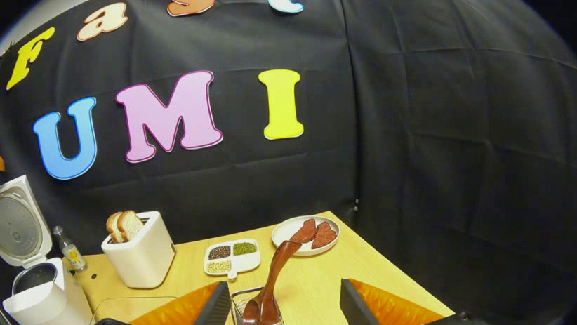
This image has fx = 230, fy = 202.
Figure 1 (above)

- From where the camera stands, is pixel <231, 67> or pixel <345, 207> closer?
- pixel <231, 67>
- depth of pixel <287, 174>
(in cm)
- 87.1 centimeters
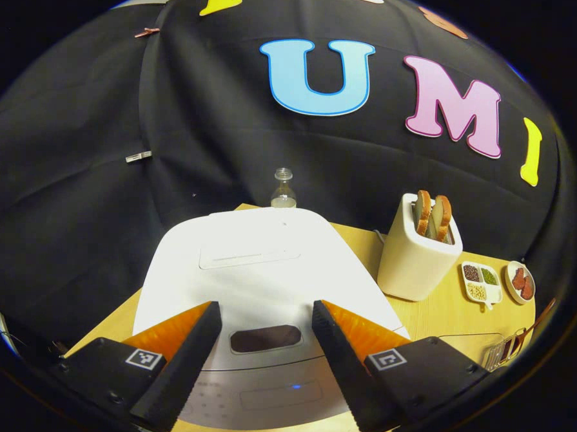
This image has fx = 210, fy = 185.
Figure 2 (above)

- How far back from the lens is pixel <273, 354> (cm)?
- 12.3 centimeters
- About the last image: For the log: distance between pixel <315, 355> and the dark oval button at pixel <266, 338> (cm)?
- 4.3 centimeters
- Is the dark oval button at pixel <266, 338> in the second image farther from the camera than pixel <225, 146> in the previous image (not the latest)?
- no
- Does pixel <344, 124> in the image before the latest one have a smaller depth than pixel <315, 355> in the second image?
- no
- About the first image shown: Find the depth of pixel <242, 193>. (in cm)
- 81.1 centimeters
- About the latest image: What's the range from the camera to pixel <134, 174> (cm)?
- 63.3 centimeters
